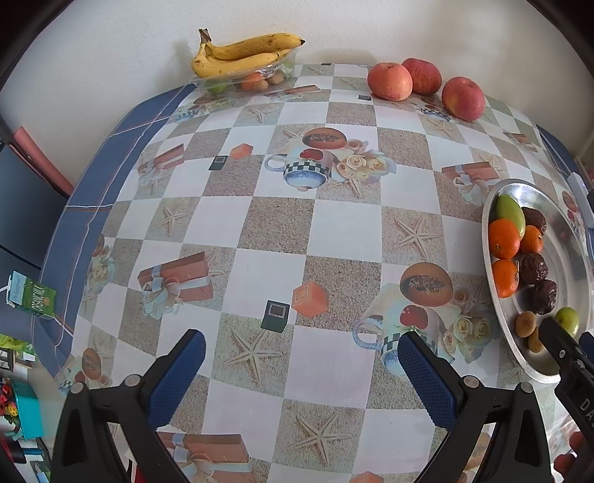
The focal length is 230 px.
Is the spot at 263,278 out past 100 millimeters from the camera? Yes.
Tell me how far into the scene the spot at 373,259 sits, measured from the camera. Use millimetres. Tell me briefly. 191 millimeters from the camera.
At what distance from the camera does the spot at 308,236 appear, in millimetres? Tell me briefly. I'd estimate 208 millimeters.
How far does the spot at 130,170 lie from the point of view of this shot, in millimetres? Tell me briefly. It's 310 millimeters away.
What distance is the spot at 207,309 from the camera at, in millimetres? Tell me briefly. Roughly 190 millimeters.
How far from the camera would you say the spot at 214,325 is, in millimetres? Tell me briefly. Somewhere near 183 millimeters.
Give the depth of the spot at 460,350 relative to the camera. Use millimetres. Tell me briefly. Close to 145 millimeters.
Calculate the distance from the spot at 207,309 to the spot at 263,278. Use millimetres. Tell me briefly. I get 59 millimeters.
